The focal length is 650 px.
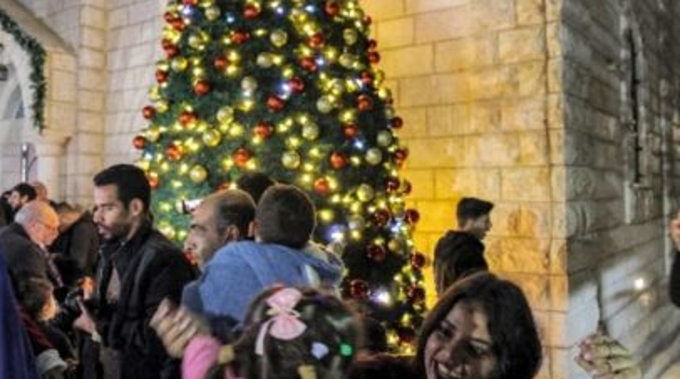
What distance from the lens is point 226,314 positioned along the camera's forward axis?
2914mm

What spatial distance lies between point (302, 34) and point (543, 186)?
2381 millimetres

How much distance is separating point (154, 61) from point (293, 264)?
5711 mm

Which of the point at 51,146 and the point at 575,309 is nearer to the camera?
the point at 575,309

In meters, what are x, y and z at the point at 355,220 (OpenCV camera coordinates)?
(0.11, 0.24, 5.15)

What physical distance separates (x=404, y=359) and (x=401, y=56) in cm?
460

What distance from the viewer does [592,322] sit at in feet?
20.2

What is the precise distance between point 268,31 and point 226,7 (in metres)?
0.44

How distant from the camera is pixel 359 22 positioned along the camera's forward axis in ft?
18.2

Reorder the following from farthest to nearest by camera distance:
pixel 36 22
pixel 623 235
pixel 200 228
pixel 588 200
pixel 36 22, pixel 623 235, pixel 588 200, pixel 200 228

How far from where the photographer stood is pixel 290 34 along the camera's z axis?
5.22 metres

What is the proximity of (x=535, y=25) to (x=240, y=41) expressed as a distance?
2.50 metres

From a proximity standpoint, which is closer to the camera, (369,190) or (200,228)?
(200,228)

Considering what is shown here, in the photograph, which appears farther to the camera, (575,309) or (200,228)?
(575,309)

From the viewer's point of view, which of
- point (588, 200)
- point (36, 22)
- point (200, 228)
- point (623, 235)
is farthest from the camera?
point (36, 22)

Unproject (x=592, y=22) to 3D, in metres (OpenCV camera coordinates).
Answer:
(2.39, -1.60, 6.49)

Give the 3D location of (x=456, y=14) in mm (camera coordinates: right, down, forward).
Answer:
(1052, -1612, 6110)

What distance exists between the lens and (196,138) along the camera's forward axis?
17.0ft

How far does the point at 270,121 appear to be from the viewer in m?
5.13

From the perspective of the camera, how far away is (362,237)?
17.0ft

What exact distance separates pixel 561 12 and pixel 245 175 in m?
2.99

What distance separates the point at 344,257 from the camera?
16.8ft

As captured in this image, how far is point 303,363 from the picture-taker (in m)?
1.78
